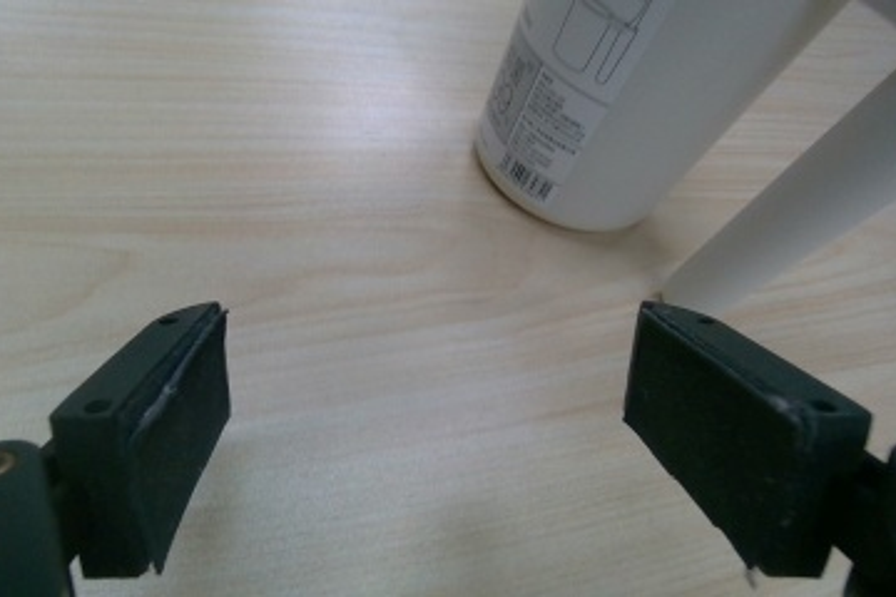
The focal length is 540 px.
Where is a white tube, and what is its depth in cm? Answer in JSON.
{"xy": [842, 180], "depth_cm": 12.0}
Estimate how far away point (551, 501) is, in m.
0.13
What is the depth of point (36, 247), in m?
0.14
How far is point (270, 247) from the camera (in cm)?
15.6
